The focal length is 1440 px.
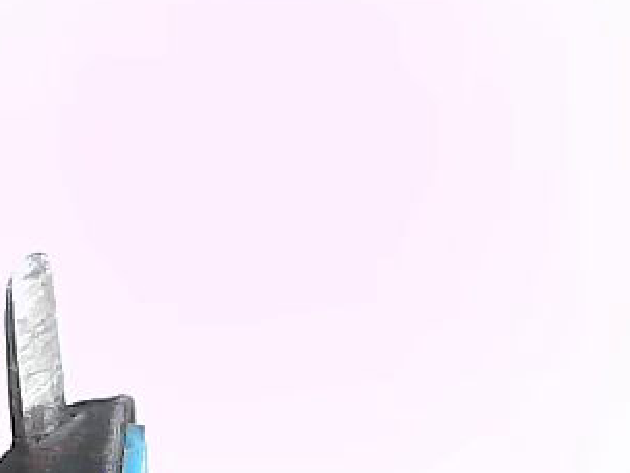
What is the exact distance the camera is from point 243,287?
0.372 meters

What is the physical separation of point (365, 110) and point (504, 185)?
0.054 meters

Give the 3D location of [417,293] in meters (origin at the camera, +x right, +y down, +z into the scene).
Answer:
(0.029, 0.016, 0.405)

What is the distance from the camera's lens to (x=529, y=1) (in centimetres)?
45.1

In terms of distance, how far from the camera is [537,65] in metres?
0.449

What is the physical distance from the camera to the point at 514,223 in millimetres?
431

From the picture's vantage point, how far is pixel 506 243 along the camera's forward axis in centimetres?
42.8

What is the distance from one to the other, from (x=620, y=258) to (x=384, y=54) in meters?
0.109

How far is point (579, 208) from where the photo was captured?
0.449 m

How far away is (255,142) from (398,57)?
0.194 ft

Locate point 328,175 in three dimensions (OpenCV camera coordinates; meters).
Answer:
(0.004, -0.017, 0.393)

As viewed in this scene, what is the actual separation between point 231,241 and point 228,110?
0.035 m

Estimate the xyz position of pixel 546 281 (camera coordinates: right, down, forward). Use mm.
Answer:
(71, 14, 435)

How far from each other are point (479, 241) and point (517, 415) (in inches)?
2.08

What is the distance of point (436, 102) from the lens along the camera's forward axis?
42.0 centimetres

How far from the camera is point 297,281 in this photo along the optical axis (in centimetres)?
38.2

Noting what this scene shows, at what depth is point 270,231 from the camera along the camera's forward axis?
0.379 m

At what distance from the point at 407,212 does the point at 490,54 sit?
0.209 ft
